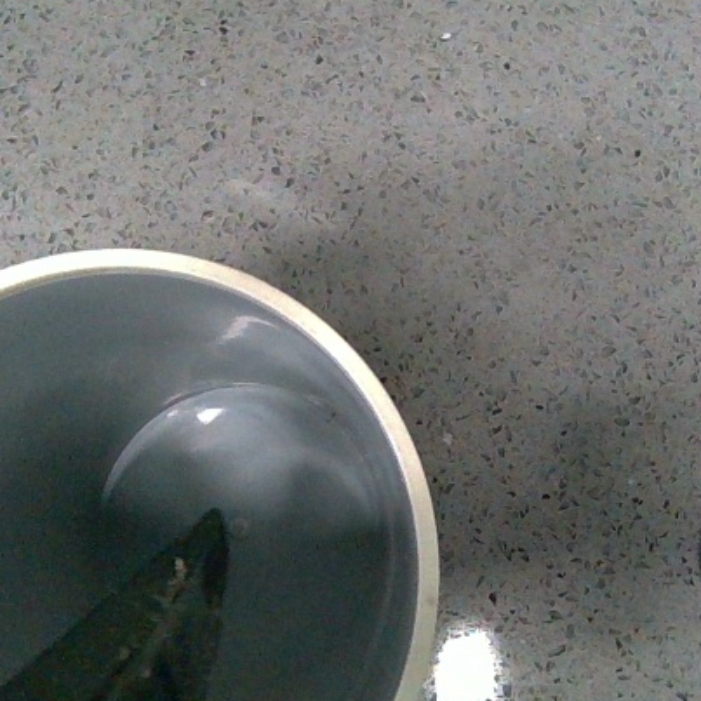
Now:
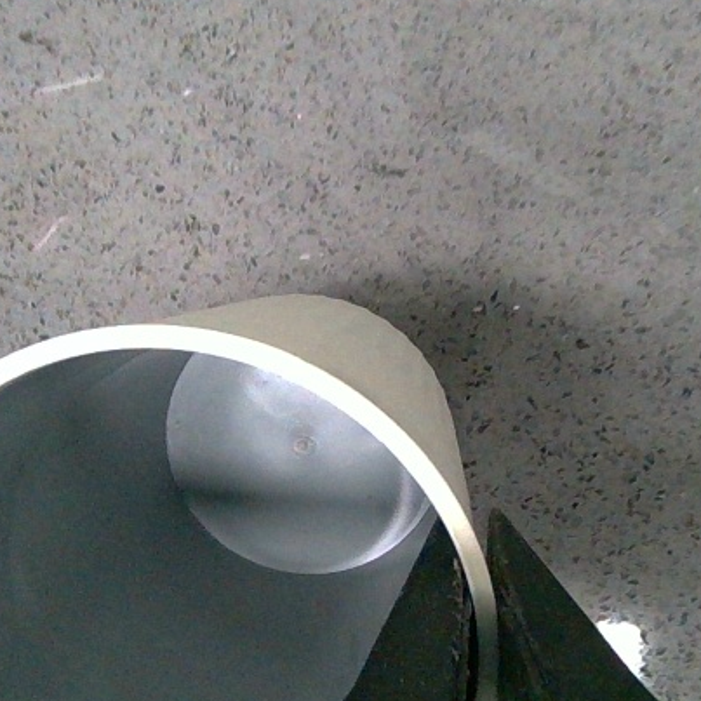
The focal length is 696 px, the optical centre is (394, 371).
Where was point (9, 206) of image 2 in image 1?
out of view
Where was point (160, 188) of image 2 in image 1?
out of view
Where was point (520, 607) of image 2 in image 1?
on the gripper
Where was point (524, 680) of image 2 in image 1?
on the gripper
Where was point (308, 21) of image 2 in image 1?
out of view
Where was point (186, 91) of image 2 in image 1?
out of view
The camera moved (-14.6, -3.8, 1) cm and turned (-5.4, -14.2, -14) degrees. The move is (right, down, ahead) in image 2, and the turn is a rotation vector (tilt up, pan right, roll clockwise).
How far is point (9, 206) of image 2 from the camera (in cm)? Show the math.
Same point in image 1: out of view, so can't triangulate
Estimated depth ≈ 22.7 cm
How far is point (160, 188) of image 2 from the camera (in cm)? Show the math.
Same point in image 1: out of view, so can't triangulate
Estimated depth ≈ 21.9 cm
